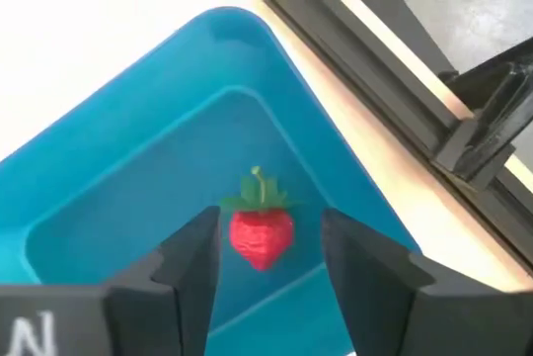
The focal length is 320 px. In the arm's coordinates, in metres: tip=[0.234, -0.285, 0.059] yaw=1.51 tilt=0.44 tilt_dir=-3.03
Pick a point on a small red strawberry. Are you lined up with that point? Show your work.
Small red strawberry: at (262, 225)
Where the gripper would land: (269, 222)
Offset right in the picture: about -0.004 m
Offset up in the picture: about -0.001 m
Picture right, in the arm's axes = (cos(yaw), sin(yaw)) = (cos(1.51), sin(1.51)) = (0.061, 0.998)
Picture up, in the arm's axes = (-sin(yaw), cos(yaw)) = (-0.998, 0.061)
Move = offset right * picture right + offset up * picture up = -0.004 * (0.061, 0.998) + (-0.001) * (-0.998, 0.061) = (0.001, -0.004) m
Goal = tip + move = (0.234, -0.285) + (0.001, -0.004) = (0.235, -0.289) m
Distance to move = sqrt(0.001^2 + (-0.004)^2) = 0.004 m
Lined up (within 0.02 m)? 0.004 < 0.02, so yes
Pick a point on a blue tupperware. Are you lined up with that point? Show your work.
Blue tupperware: at (208, 112)
Where the gripper would land: (269, 222)
Offset right in the picture: about -0.034 m
Offset up in the picture: about 0.060 m
Picture right, in the arm's axes = (cos(yaw), sin(yaw)) = (cos(1.51), sin(1.51)) = (0.061, 0.998)
Picture up, in the arm's axes = (-sin(yaw), cos(yaw)) = (-0.998, 0.061)
Move = offset right * picture right + offset up * picture up = -0.034 * (0.061, 0.998) + 0.060 * (-0.998, 0.061) = (-0.062, -0.030) m
Goal = tip + move = (0.234, -0.285) + (-0.062, -0.030) = (0.172, -0.315) m
Distance to move = sqrt((-0.062)^2 + (-0.030)^2) = 0.069 m
Lined up (within 0.02 m)? 0.069 >= 0.02, so no
